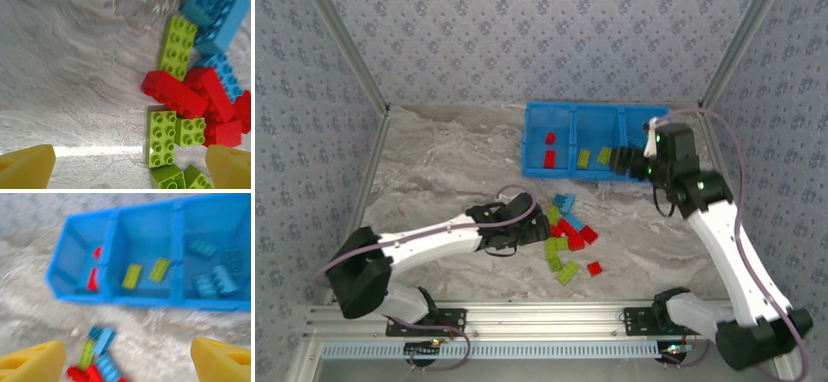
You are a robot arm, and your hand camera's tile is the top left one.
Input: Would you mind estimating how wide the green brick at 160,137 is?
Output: 33 millimeters.
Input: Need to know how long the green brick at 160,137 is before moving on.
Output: 61 millimeters.
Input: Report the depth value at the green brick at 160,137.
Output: 165 millimeters.
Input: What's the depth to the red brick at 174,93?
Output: 145 millimeters.
